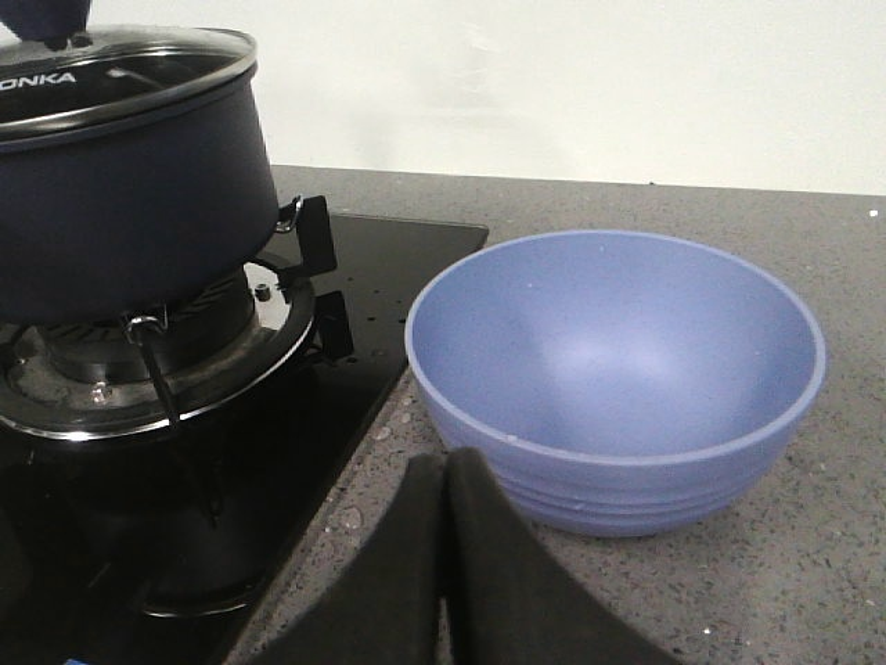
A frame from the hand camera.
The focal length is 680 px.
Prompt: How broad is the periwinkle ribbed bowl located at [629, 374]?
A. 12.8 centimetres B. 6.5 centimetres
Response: A

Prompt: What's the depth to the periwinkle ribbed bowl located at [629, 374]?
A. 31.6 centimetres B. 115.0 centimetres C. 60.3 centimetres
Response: A

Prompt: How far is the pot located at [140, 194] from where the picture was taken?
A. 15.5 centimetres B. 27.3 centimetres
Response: B

